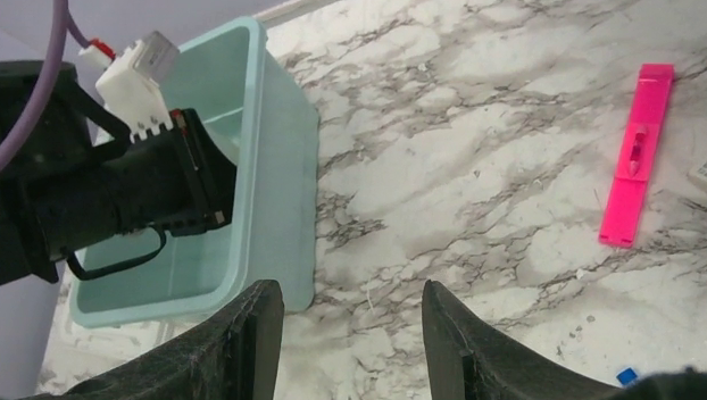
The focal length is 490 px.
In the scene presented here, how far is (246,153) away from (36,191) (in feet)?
0.53

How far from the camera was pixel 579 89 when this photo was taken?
0.45m

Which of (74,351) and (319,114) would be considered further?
(74,351)

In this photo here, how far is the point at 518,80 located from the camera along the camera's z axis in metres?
0.48

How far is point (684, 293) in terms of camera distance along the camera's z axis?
0.35 meters

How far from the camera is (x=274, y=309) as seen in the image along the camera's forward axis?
0.440ft

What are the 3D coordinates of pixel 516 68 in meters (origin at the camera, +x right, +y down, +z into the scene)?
(0.162, -0.129, 0.490)

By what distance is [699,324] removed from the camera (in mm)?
339

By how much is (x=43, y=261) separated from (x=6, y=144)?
0.08 m

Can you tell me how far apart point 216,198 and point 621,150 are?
33.3cm

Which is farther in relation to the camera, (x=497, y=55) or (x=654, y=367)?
(x=497, y=55)

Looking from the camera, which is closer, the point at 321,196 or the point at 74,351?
the point at 321,196

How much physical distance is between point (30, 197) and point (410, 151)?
0.34 meters

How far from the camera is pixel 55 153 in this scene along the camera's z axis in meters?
0.30

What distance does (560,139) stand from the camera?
17.37 inches

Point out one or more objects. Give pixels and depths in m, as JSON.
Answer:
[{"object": "flat pink strip", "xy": [633, 158], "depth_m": 0.389}]

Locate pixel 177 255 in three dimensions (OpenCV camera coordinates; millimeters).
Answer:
(-213, 67, 602)

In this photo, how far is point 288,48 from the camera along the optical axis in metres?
0.68
